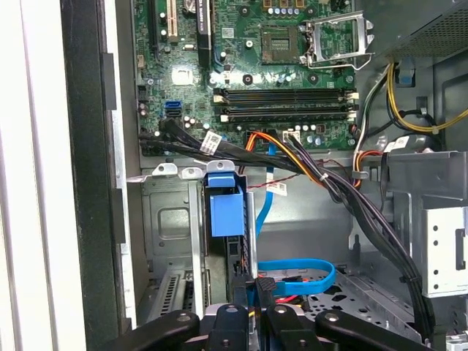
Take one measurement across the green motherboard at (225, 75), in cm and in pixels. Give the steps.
Real span ≈ 24.5 cm
Edge pixels: (137, 75), (354, 75)
Span in the image = 354 − 137 = 217 px
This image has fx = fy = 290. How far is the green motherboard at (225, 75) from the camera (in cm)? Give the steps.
Distance from the camera = focal length × real span / span in the image = 290 × 24.5 / 217 = 32.7 cm
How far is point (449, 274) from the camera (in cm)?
19.6
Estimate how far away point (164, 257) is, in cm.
33.1
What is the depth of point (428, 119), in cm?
35.2
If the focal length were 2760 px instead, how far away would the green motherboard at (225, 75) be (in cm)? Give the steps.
Distance from the camera = focal length × real span / span in the image = 2760 × 24.5 / 217 = 311.6 cm
